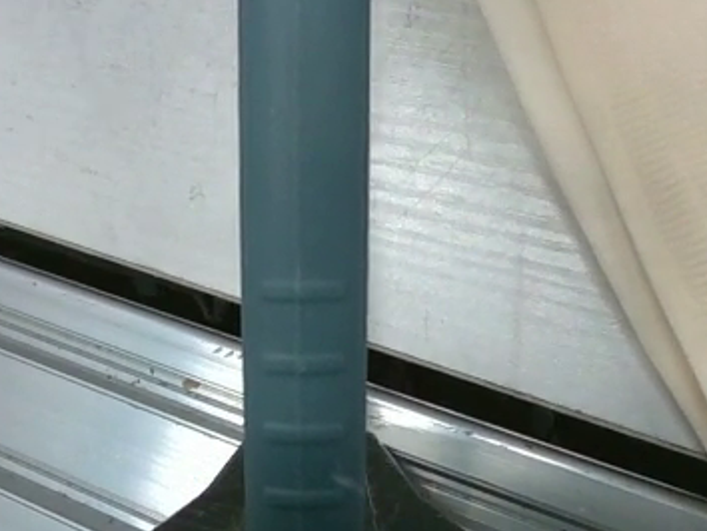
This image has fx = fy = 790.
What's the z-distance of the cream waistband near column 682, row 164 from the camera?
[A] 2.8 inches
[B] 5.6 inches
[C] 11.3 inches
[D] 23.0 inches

B

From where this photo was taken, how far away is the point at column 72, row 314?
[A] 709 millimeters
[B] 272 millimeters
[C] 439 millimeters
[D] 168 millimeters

D

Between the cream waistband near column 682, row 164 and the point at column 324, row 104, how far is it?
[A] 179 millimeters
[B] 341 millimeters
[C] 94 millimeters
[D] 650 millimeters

C

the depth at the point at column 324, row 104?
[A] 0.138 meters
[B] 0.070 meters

B

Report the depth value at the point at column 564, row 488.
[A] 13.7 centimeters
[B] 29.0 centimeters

A

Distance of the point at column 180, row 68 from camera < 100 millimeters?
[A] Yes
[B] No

B

